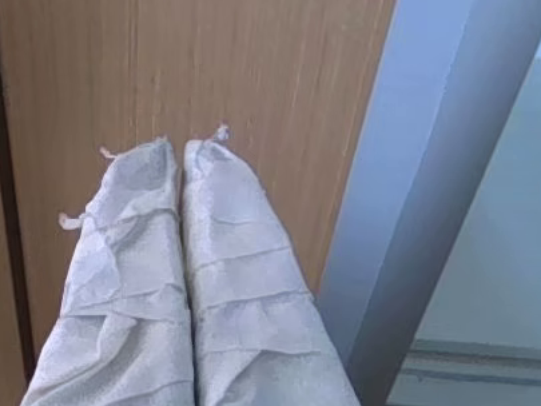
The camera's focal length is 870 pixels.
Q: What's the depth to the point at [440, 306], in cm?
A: 93.7 cm
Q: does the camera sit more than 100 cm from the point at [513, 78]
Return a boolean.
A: false
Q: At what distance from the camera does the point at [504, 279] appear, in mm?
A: 977 mm
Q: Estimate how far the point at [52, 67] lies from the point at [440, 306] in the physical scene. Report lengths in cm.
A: 66.7 cm
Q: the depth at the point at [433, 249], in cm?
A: 62.9 cm
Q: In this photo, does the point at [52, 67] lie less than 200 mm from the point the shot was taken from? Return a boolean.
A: false
